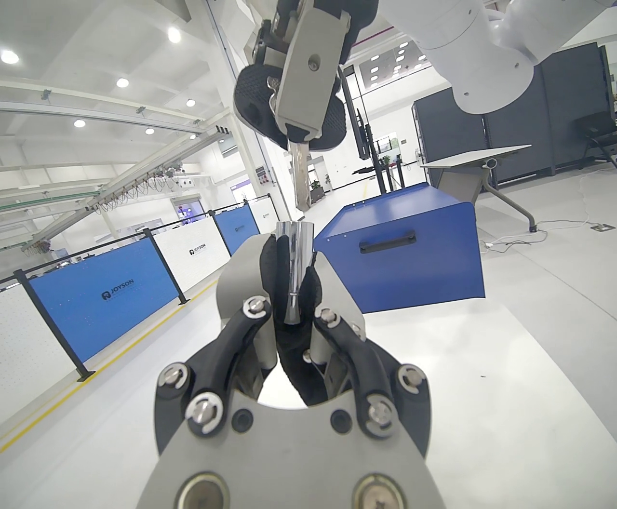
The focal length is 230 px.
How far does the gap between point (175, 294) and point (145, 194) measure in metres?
3.523

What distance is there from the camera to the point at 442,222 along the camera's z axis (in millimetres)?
550

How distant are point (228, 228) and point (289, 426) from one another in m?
5.061

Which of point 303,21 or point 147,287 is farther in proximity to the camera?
point 147,287

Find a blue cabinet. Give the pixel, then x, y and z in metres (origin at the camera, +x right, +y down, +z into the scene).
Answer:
(410, 270), at (0.309, 0.032, 0.610)

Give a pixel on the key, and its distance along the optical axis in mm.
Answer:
[302,174], 111 mm

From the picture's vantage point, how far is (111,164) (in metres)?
5.255

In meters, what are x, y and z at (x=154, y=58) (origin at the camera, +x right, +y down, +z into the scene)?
(-2.376, -3.398, 3.639)

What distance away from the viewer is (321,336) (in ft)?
0.276

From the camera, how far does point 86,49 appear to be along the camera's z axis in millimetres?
2899

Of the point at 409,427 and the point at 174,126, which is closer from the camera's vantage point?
the point at 409,427

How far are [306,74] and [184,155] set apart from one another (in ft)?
22.032

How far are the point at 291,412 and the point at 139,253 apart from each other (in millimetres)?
3805

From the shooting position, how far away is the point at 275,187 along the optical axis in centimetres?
634.5

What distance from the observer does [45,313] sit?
2190mm

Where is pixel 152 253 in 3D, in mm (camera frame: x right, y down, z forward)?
(-2086, -77, 3310)

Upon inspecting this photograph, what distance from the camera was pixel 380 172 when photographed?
2679 millimetres

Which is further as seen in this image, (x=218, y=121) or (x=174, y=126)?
(x=218, y=121)

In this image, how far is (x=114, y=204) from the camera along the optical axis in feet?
17.259
